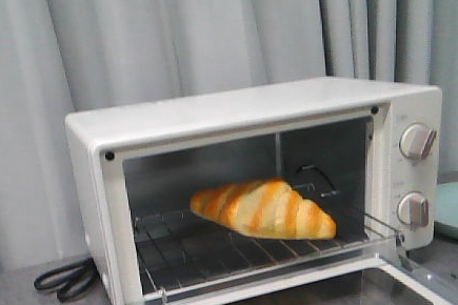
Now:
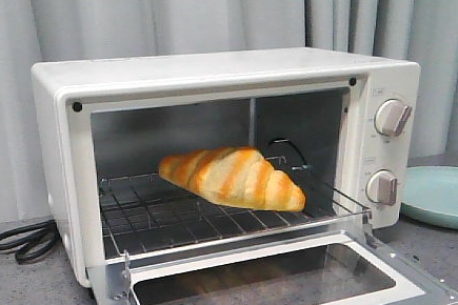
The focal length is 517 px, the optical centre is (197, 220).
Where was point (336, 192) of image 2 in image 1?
[367, 217]
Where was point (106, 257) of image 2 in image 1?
[144, 293]
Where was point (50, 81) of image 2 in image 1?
[83, 133]
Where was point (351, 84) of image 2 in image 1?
[373, 113]
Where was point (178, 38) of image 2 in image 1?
[201, 74]
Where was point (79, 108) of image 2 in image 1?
[112, 157]
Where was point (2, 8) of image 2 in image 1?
[36, 63]
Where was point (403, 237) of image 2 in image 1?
[440, 255]
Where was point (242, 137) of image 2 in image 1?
[269, 166]
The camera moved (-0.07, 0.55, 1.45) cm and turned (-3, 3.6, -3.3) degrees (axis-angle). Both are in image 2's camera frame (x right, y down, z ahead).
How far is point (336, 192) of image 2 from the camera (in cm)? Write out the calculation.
In image 1: (367, 217)
Lens distortion: small
Without the rotation = (367, 217) rotated by (3, -3.6, 3.3) degrees = (333, 199)
Shift in y = 199 - 192 = 7 px, too small to triangulate
Depth: about 54.8 cm
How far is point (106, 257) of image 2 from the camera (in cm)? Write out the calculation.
In image 1: (144, 293)
Lens distortion: small
Without the rotation = (144, 293) rotated by (3, -3.6, 3.3) degrees = (108, 262)
Shift in y = 262 - 257 = 5 px, too small to triangulate
Depth: about 48.3 cm
